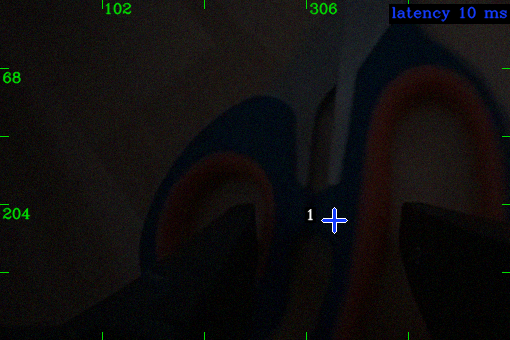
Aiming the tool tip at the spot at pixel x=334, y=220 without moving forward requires 2 mm left and 6 mm up.
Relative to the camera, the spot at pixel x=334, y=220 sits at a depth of 99 mm.
